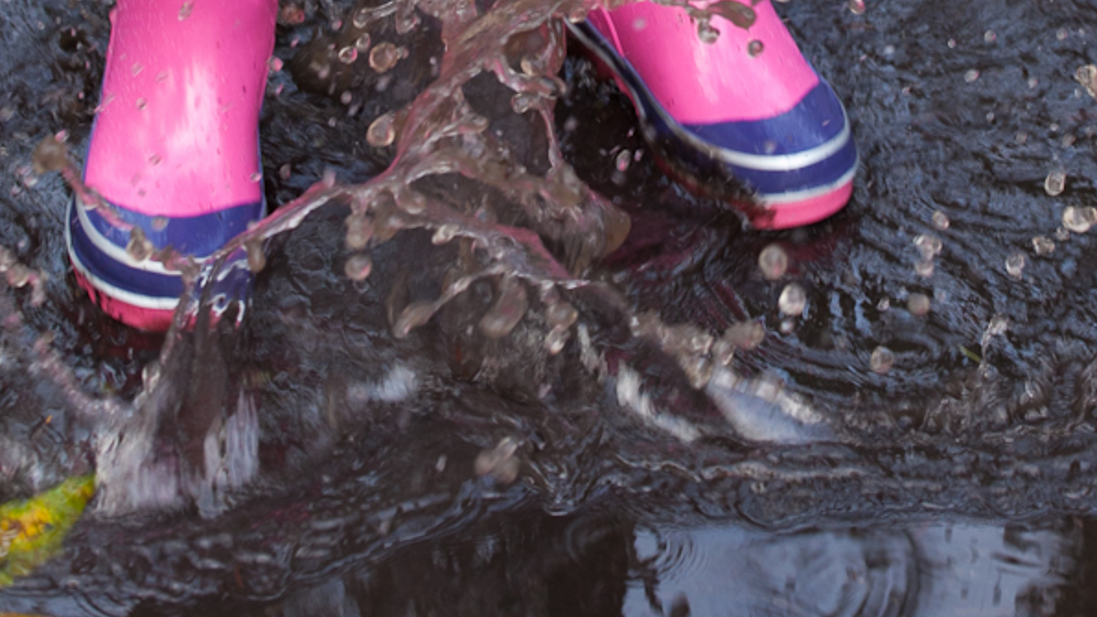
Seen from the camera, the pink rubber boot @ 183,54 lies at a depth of 30.8 inches.
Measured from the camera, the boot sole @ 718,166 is 32.5 inches away.
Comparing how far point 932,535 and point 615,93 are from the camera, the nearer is point 932,535.
